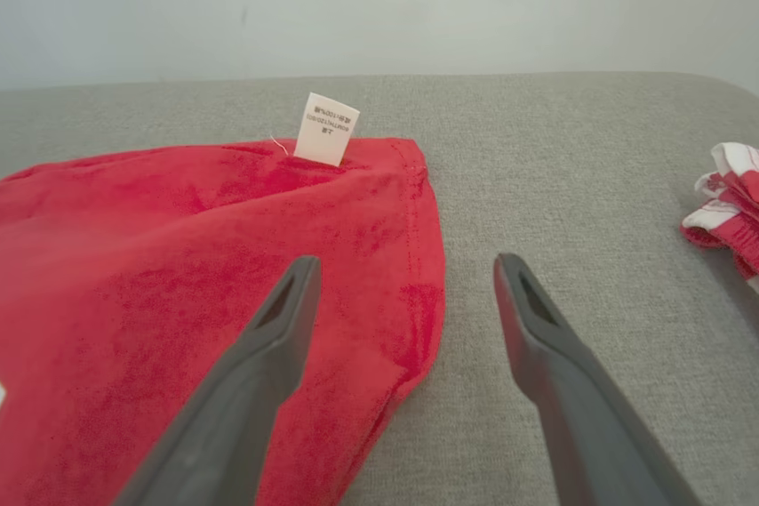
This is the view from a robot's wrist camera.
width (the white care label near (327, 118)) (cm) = 2.4
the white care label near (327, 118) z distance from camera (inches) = 8.4
